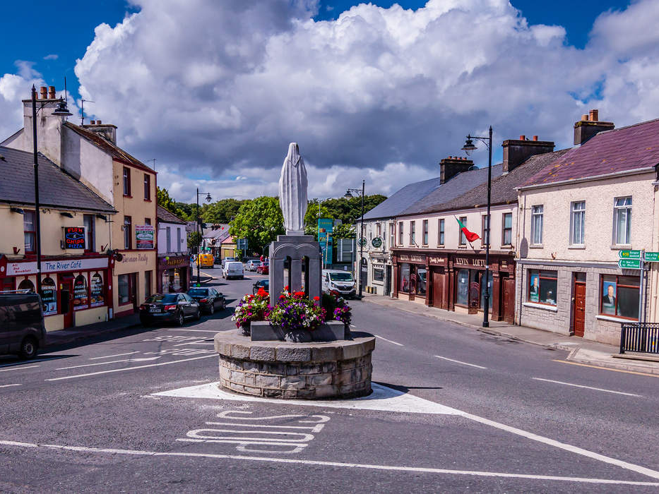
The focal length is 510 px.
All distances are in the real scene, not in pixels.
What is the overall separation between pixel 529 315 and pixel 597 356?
24.2 feet

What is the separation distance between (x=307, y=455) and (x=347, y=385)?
304cm

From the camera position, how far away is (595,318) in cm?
2069

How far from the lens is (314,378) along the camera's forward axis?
893 cm

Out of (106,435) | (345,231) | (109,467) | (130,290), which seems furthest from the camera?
(345,231)

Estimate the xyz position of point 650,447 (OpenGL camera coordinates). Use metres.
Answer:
(4.50, -2.82, -7.30)

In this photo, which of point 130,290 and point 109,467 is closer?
point 109,467

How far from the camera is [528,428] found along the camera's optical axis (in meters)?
8.09

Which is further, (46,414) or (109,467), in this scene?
(46,414)

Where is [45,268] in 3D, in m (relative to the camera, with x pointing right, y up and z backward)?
(-12.36, -0.94, -22.10)

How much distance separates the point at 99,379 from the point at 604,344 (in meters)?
17.9

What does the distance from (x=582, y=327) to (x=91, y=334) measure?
2089cm

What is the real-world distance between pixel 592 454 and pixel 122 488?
5791 mm

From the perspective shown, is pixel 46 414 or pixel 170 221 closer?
pixel 46 414

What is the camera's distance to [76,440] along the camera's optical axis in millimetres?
6630

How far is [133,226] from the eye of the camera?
30.2 m

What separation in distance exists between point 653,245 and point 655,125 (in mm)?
6542

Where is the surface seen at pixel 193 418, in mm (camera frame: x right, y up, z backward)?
(-2059, -2600, -7753)

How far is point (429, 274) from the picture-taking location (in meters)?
34.9

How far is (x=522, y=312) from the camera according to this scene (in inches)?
997

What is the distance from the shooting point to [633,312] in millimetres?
19214

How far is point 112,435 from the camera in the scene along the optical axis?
6.83 metres

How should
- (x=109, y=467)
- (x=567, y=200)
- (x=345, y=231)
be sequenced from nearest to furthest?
(x=109, y=467) < (x=567, y=200) < (x=345, y=231)
